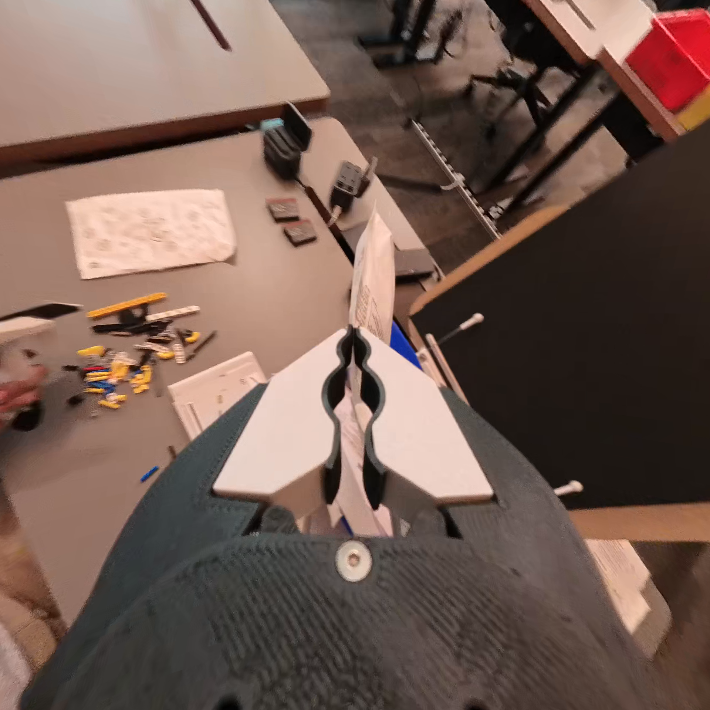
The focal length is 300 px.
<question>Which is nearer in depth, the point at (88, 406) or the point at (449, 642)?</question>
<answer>point at (449, 642)</answer>
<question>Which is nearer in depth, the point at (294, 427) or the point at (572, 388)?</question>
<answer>point at (294, 427)</answer>
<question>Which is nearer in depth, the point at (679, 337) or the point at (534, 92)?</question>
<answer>point at (679, 337)</answer>
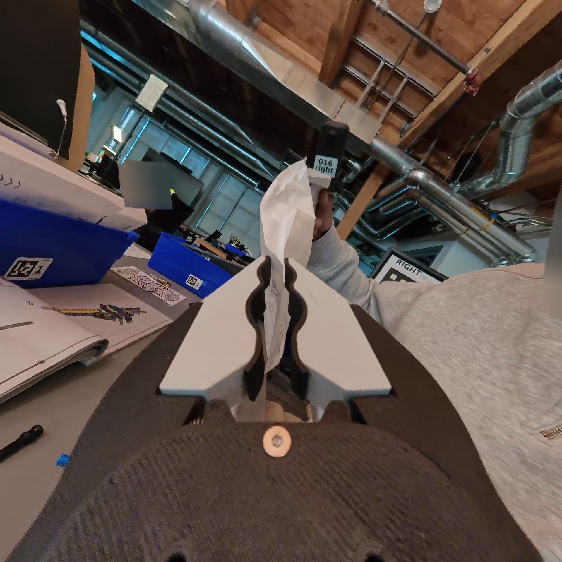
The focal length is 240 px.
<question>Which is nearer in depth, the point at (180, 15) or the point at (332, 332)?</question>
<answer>point at (332, 332)</answer>
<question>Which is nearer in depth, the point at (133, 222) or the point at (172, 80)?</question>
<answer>point at (133, 222)</answer>
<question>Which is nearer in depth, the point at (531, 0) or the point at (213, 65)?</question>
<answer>point at (531, 0)</answer>
